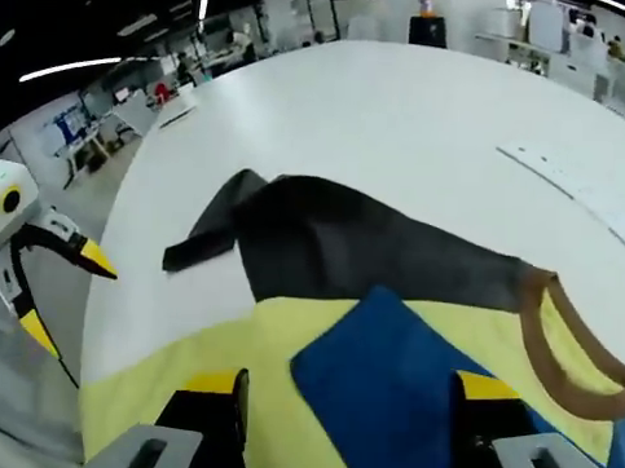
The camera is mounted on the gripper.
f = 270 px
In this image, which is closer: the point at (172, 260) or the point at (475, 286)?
the point at (475, 286)
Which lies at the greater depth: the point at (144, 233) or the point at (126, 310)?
the point at (144, 233)
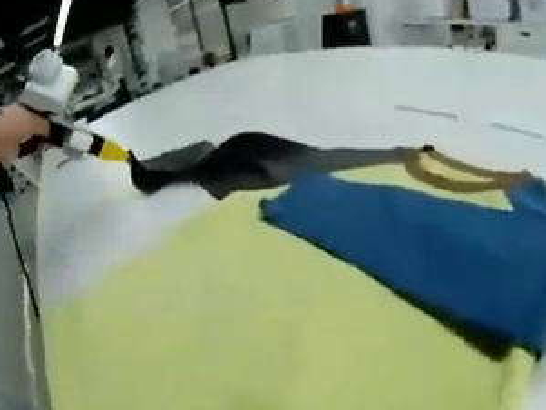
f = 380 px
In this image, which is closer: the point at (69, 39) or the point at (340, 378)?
the point at (340, 378)
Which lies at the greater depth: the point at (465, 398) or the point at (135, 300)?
the point at (135, 300)
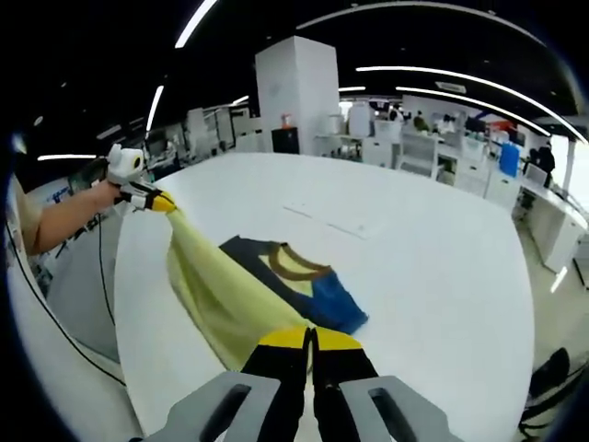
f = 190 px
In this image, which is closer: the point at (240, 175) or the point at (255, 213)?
the point at (255, 213)
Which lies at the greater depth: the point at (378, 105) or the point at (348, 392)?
the point at (378, 105)
